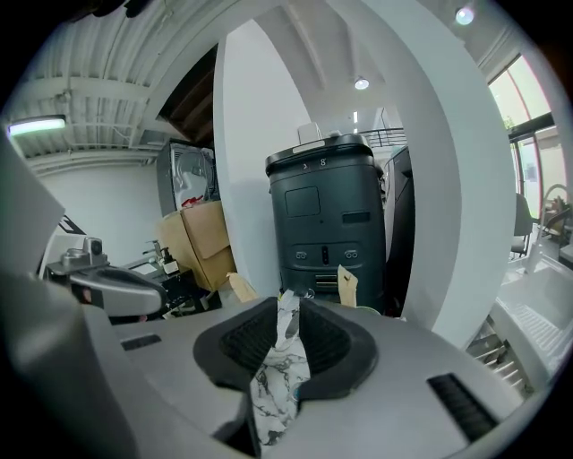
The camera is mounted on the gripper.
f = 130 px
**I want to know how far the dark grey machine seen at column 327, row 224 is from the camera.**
About 56.2 cm from the camera.

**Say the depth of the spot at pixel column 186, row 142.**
I'd estimate 110.5 cm.

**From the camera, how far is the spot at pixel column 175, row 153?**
101.4 cm.

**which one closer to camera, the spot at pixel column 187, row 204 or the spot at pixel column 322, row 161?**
The spot at pixel column 322, row 161 is closer.

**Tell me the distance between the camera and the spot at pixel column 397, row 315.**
Somewhere near 62.2 cm.

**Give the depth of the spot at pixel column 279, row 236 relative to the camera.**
That's 69.3 cm.

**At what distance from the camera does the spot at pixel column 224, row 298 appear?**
Depth: 101.2 cm.

